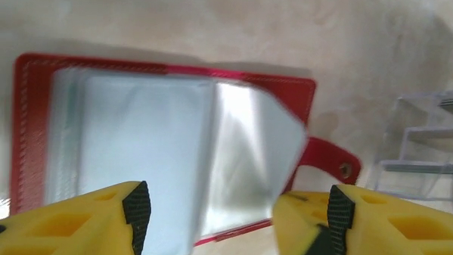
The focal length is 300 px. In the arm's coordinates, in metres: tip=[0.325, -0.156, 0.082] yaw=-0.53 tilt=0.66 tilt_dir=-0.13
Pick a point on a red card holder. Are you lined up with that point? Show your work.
Red card holder: pixel (35, 69)
Going straight down, the gripper lands at: (167, 140)
Gap right in the picture: about -0.048 m
Gap up in the picture: about 0.037 m
Picture right, in the arm's axes = (cos(yaw), sin(yaw)) = (cos(-0.53), sin(-0.53)) = (0.863, -0.506)
Picture up, in the arm's axes = (-sin(yaw), cos(yaw)) = (0.506, 0.863)
Move = gap right * picture right + gap up * picture up = -0.048 * (0.863, -0.506) + 0.037 * (0.506, 0.863) = (-0.023, 0.056) m
Target = tip + move = (0.325, -0.156) + (-0.023, 0.056) = (0.302, -0.100) m
Distance to move = sqrt((-0.023)^2 + 0.056^2) = 0.061 m
Lined up (within 0.02 m)? 0.061 >= 0.02, so no
